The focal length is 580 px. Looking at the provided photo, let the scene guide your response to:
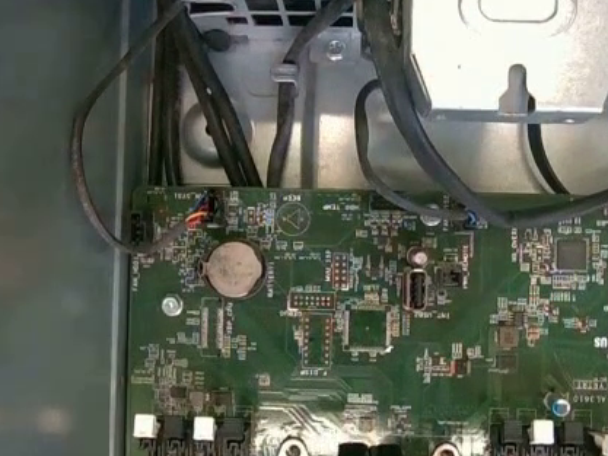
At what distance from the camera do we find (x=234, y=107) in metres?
0.23

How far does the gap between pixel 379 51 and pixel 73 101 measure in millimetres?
95

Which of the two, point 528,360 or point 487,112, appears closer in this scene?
point 487,112

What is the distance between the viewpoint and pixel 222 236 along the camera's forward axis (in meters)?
0.21

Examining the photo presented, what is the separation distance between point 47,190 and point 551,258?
0.550ft

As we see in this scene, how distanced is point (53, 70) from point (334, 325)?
12.2cm

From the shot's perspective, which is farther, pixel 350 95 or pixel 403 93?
pixel 350 95

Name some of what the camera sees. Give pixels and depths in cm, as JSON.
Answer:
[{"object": "board", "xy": [458, 328], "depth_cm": 20.7}, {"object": "coin battery", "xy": [235, 268], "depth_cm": 20.8}]

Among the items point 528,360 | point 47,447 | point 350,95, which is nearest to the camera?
point 47,447

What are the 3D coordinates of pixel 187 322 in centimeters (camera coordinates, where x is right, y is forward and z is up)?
(-4.3, 21.5, -3.5)

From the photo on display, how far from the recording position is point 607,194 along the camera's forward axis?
196 mm

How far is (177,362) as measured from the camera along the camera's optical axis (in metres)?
0.21

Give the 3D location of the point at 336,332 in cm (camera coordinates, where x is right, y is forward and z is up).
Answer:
(1.2, 21.0, -3.8)

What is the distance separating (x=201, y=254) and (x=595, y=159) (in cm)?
15.5

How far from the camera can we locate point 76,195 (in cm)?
18.2

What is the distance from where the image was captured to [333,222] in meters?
0.21

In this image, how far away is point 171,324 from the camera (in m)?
0.21

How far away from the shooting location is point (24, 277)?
153 mm
